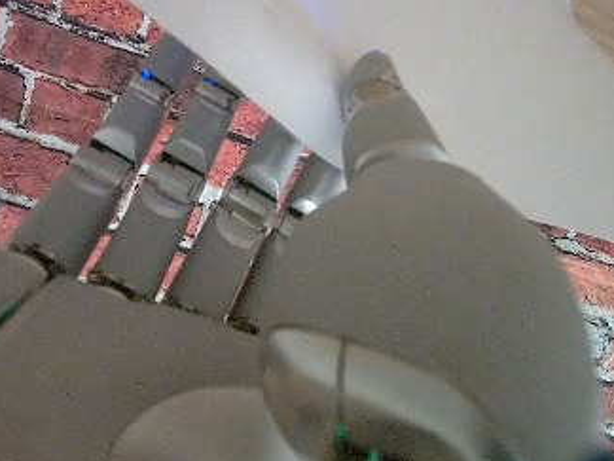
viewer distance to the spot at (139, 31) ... 47 centimeters
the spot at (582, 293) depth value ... 63 centimeters
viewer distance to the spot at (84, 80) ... 46 centimeters
